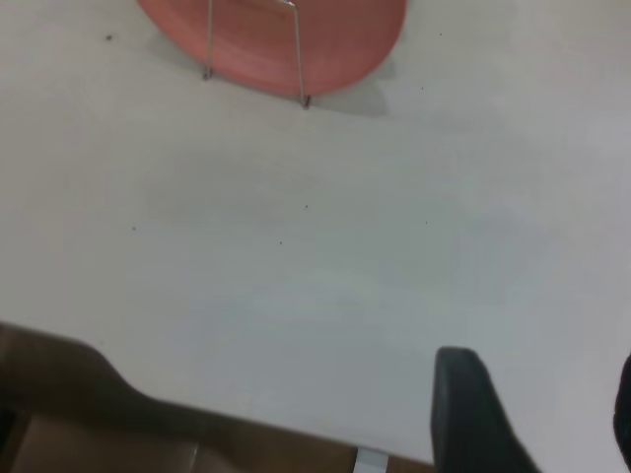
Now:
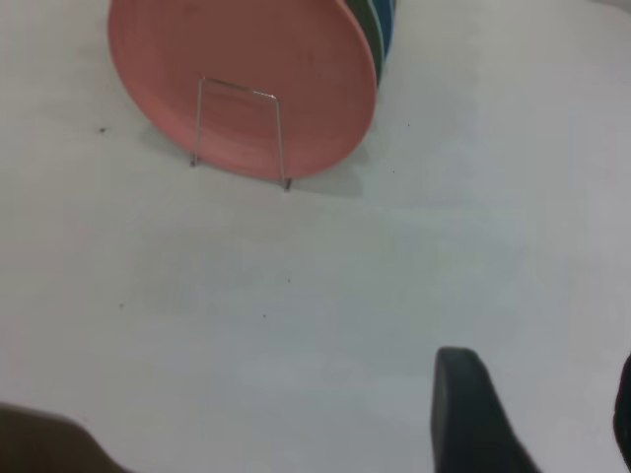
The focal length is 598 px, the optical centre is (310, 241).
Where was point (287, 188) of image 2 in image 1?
[306, 106]
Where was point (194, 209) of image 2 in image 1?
[207, 127]
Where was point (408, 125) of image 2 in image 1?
[441, 35]
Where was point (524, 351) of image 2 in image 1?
[549, 285]
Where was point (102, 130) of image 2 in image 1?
[109, 37]
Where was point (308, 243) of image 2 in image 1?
[327, 167]
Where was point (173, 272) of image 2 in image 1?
[185, 195]
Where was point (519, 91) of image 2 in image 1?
out of view
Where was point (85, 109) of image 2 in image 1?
[90, 14]
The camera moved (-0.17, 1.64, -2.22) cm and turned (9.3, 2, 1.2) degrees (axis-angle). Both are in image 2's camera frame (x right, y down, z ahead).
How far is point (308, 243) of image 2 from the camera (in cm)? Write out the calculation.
Match in image 1: (327, 167)
Lens distortion: small
With the camera's turn undone = (327, 167) rotated by (-9.3, -2, -1.2) degrees = (306, 264)
Parallax in y = 264 − 243 = 21 px
Pixels from centre = 264 − 241 = 23 px
Depth = (focal length × move down − pixels from centre × move ahead) / parallax = (598 × 1.64 − 23 × (-2.22)) / 21 = (980.72 − (-51.06)) / 21 = 1031.78 / 21 = 49.1 cm
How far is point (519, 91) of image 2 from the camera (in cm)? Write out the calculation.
Match in image 1: out of view, so can't triangulate
Estimated depth ≈ 59.8 cm
